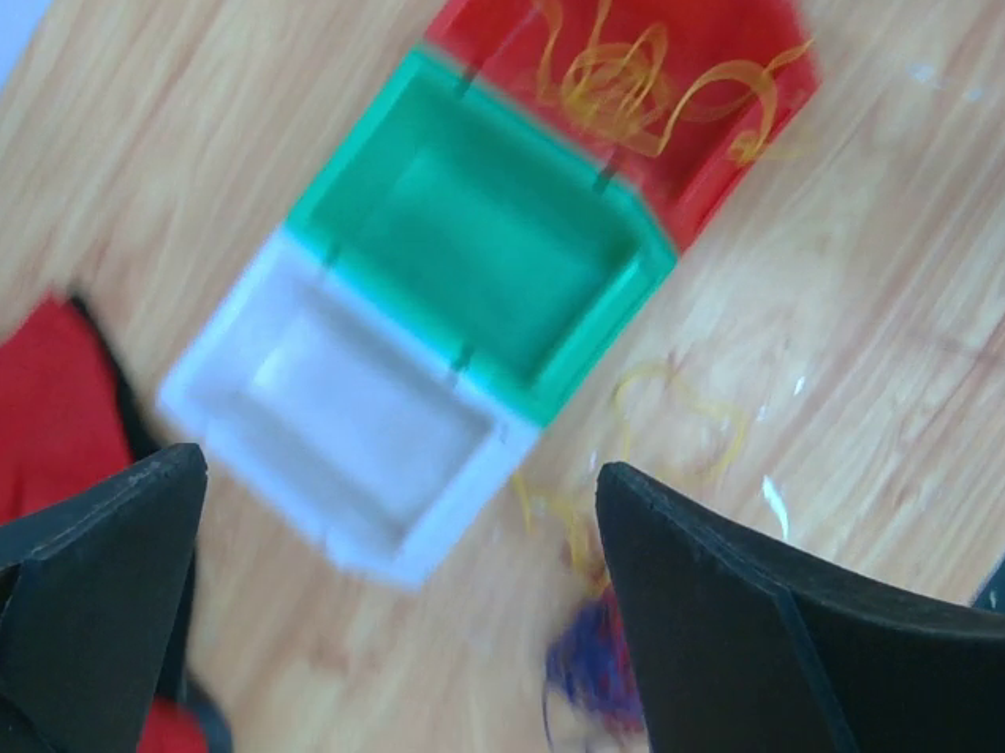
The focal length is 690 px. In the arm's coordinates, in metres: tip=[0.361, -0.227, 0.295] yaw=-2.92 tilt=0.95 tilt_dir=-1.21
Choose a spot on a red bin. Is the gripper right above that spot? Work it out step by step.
Red bin: at (667, 76)
Spot straight below the gripper: (485, 440)
Error right in the image: about 0.103 m
Error up in the image: about 0.217 m
Image right, in the arm's axes = (cos(yaw), sin(yaw)) = (cos(-2.92), sin(-2.92)) = (-0.976, -0.220)
Image up, in the arm's axes = (-sin(yaw), cos(yaw)) = (0.220, -0.976)
Move = error right * image right + error up * image up = 0.103 * (-0.976, -0.220) + 0.217 * (0.220, -0.976) = (-0.053, -0.234) m
New position = tip + move = (0.361, -0.227) + (-0.053, -0.234) = (0.308, -0.461) m
Distance to move = sqrt((-0.053)^2 + (-0.234)^2) = 0.240 m
Lined up (within 0.02 m)? 0.240 >= 0.02, so no
